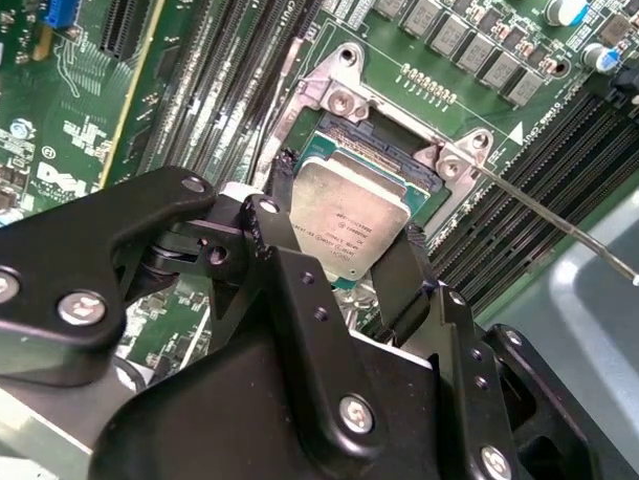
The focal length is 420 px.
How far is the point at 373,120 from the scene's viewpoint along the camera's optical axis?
0.15 m

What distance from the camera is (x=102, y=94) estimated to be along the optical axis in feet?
0.48

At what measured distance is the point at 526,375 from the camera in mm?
103

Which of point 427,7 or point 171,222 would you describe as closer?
point 171,222

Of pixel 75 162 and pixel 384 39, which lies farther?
pixel 75 162

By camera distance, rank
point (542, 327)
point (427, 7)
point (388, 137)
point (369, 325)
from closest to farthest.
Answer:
point (427, 7) < point (388, 137) < point (542, 327) < point (369, 325)

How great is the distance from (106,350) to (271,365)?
0.03 metres

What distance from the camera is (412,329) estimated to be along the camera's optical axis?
0.12 metres

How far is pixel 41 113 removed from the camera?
150mm

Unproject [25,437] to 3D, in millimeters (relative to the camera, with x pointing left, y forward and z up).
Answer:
(41, 56, -27)

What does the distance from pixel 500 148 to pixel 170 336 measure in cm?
17.6

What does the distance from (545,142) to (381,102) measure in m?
0.06

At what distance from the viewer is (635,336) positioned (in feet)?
0.46

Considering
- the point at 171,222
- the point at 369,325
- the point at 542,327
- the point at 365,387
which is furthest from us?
the point at 369,325

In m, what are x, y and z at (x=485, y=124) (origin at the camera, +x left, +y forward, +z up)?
(-0.059, 0.146, 0.041)

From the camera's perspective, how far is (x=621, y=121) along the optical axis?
5.57 inches

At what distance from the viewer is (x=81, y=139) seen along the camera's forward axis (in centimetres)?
15.5

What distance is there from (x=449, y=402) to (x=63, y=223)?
7.9 cm

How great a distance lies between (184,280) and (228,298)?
9.2 cm

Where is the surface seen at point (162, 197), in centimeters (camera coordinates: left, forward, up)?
(3.6, 9.4, 1.0)

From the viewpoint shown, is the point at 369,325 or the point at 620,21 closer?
the point at 620,21

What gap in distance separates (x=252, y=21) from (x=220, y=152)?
0.05 m

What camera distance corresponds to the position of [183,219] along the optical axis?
0.320 ft
